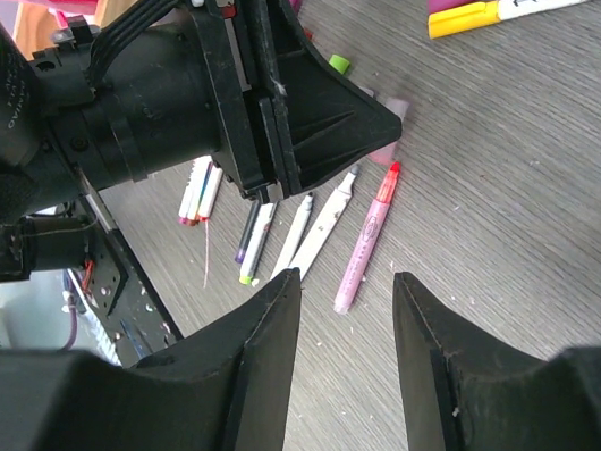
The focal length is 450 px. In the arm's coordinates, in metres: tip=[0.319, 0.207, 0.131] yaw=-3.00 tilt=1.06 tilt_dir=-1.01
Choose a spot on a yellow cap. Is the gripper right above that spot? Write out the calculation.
Yellow cap: pixel (480, 14)
Going straight down, the gripper lands at: (478, 266)
Offset right in the image ≈ 0.011 m
Offset up in the image ≈ 0.132 m
Image right, in the arm's axes = (cos(yaw), sin(yaw)) = (cos(-3.00), sin(-3.00)) = (-0.990, -0.141)
Image up, in the arm's axes = (-sin(yaw), cos(yaw)) = (0.141, -0.990)
Move = offset right × image right + offset up × image up = 0.011 × (-0.990, -0.141) + 0.132 × (0.141, -0.990) = (0.008, -0.132) m
New position = tip + move = (0.319, 0.207) + (0.008, -0.132) = (0.327, 0.075) m
Length of the move = √(0.008² + (-0.132)²) = 0.132 m
Lined up (within 0.02 m)? 0.132 ≥ 0.02, so no
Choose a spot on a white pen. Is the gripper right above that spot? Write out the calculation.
White pen: pixel (302, 218)
Going straight down, the gripper lands at: (478, 266)
Offset right in the image ≈ -0.128 m
Offset up in the image ≈ 0.031 m
Image right, in the arm's axes = (cos(yaw), sin(yaw)) = (cos(-3.00), sin(-3.00)) = (-0.990, -0.141)
Image up, in the arm's axes = (-sin(yaw), cos(yaw)) = (0.141, -0.990)
Move = offset right × image right + offset up × image up = -0.128 × (-0.990, -0.141) + 0.031 × (0.141, -0.990) = (0.131, -0.013) m
New position = tip + move = (0.319, 0.207) + (0.131, -0.013) = (0.450, 0.194) m
Length of the move = √(0.131² + (-0.013)²) = 0.132 m
Lined up (within 0.02 m)? 0.132 ≥ 0.02, so no
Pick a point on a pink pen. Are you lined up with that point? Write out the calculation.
Pink pen: pixel (382, 203)
Going straight down, the gripper lands at: (478, 266)
Offset right in the image ≈ -0.055 m
Offset up in the image ≈ 0.037 m
Image right, in the arm's axes = (cos(yaw), sin(yaw)) = (cos(-3.00), sin(-3.00)) = (-0.990, -0.141)
Image up, in the arm's axes = (-sin(yaw), cos(yaw)) = (0.141, -0.990)
Move = offset right × image right + offset up × image up = -0.055 × (-0.990, -0.141) + 0.037 × (0.141, -0.990) = (0.060, -0.029) m
New position = tip + move = (0.319, 0.207) + (0.060, -0.029) = (0.379, 0.178) m
Length of the move = √(0.060² + (-0.029)²) = 0.067 m
Lined up (within 0.02 m)? 0.067 ≥ 0.02, so no
